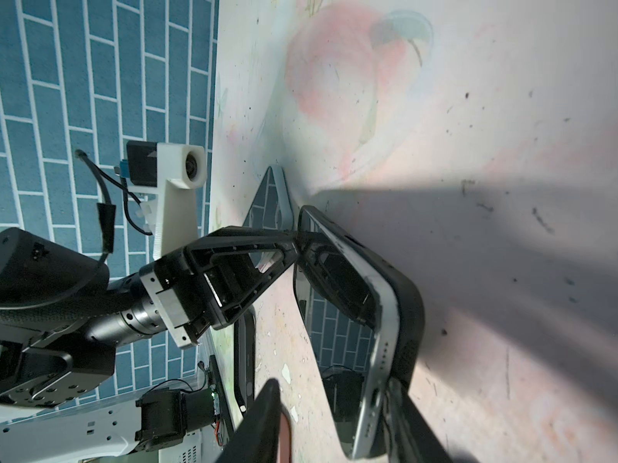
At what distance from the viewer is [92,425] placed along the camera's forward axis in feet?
1.300

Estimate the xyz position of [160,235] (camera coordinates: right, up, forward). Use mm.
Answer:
(-111, -4, 206)

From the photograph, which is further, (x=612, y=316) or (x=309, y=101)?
(x=309, y=101)

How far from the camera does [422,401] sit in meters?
0.127

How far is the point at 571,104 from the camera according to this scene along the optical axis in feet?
0.264

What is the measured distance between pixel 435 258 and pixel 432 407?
69 mm

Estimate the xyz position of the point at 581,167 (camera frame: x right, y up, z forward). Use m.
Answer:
(0.087, 0.019, 0.078)

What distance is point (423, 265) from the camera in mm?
128

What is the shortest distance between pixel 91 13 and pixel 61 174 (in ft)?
0.928

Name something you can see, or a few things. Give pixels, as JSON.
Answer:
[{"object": "black case", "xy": [411, 296]}]

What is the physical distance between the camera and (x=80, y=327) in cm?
19.5

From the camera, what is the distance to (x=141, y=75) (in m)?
0.564

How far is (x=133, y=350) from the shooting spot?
0.749 m

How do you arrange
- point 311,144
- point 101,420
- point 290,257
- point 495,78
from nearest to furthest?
point 495,78 → point 290,257 → point 311,144 → point 101,420

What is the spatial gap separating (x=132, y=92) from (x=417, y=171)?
2.111ft

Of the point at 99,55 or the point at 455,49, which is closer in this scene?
the point at 455,49

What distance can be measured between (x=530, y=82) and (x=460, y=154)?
31 mm

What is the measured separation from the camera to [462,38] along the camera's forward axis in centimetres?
11.3
